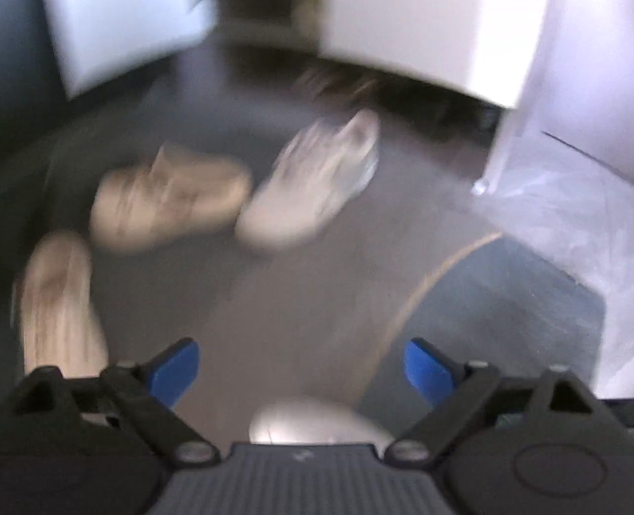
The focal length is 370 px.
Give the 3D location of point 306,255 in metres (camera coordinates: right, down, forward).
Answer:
(-0.015, -0.003, 0.521)

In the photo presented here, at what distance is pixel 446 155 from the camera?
2.371 feet

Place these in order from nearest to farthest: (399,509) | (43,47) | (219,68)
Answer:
(399,509), (43,47), (219,68)

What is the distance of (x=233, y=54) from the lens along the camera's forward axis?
34.71 inches

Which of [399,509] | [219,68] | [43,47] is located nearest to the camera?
[399,509]

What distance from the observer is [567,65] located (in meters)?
0.687

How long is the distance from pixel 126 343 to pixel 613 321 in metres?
0.711

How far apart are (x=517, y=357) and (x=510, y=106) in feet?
1.353

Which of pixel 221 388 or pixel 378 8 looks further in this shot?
pixel 378 8

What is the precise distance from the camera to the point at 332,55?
634 millimetres

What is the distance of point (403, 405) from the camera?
0.365m

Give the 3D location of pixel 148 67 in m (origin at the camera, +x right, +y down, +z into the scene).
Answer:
(-0.456, -0.522, 0.822)

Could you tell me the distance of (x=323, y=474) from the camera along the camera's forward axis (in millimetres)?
55

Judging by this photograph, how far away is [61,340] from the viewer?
0.327m

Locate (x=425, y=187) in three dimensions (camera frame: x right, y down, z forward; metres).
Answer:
(0.198, -0.128, 0.640)

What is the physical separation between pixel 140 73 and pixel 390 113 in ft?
2.248

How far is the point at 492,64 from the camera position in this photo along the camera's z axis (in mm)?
490

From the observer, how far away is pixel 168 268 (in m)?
0.500

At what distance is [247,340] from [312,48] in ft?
1.904

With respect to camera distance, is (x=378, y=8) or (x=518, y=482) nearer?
(x=518, y=482)

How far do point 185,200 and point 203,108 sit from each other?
1.678 ft

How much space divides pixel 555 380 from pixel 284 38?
85.7cm
